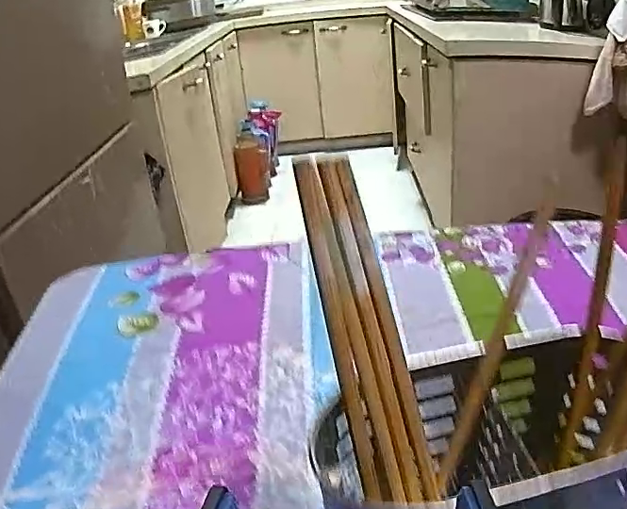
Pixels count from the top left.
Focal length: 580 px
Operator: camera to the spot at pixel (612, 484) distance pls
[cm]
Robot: approx. 17.7 centimetres
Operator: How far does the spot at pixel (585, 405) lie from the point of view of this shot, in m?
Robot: approx. 0.232 metres
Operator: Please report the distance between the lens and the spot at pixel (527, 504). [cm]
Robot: approx. 17.1 centimetres
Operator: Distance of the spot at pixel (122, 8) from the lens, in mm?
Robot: approx. 2550 millimetres
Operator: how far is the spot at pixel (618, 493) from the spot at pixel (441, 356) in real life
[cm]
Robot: approx. 9.2 centimetres
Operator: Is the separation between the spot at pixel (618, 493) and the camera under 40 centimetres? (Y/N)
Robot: Y
